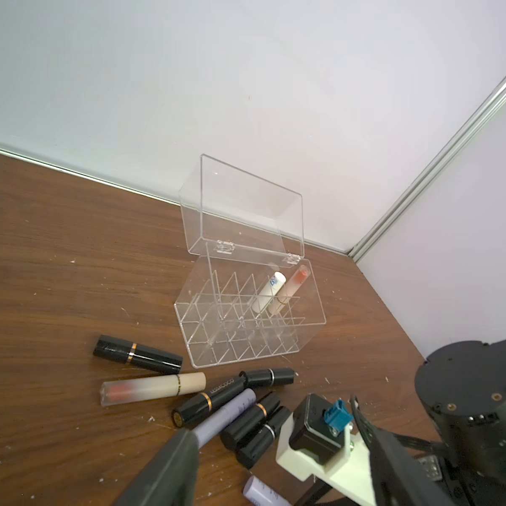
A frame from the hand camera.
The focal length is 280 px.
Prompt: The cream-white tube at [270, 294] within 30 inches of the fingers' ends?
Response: yes

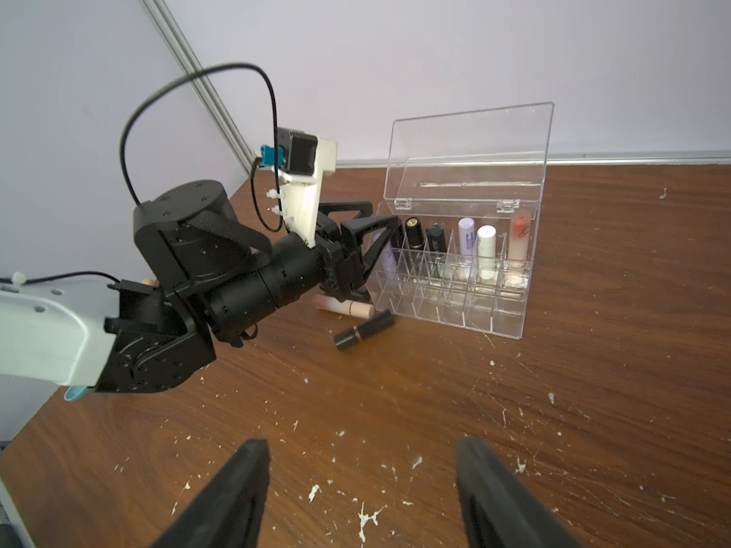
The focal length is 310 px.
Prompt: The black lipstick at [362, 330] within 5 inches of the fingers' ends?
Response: no

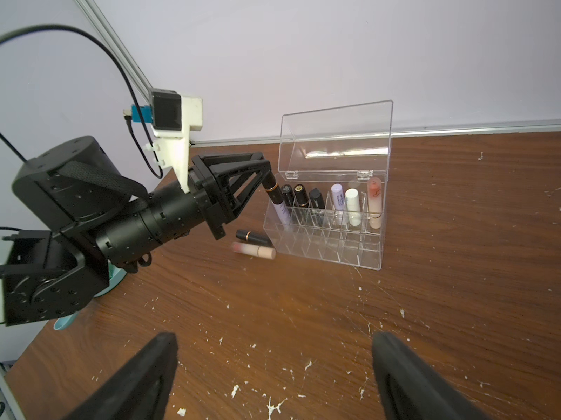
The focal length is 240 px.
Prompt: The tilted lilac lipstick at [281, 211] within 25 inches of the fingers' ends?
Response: yes

